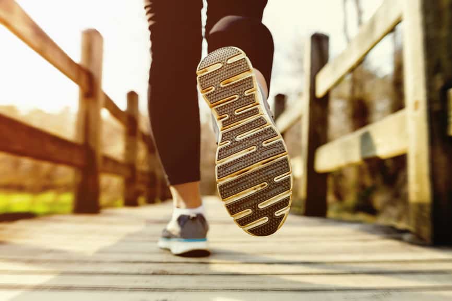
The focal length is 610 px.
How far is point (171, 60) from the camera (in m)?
1.06
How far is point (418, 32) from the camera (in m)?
1.21
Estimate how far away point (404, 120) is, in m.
1.24
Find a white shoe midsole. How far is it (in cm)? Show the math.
Location: (182, 245)
Edge pixels: (157, 244), (207, 245)
Size in pixels = √((207 - 157)² + (245 - 244)²) = 50 px
Actual size ≈ 8.8 cm
Distance = focal length × actual size / size in pixels = 610 × 8.8 / 50 = 107.4 cm
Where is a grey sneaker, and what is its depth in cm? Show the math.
Location: (245, 144)
Edge pixels: (222, 48), (269, 235)
Size in pixels = √((269 - 222)² + (235 - 48)²) = 193 px
Actual size ≈ 28.1 cm
Distance = focal length × actual size / size in pixels = 610 × 28.1 / 193 = 88.8 cm
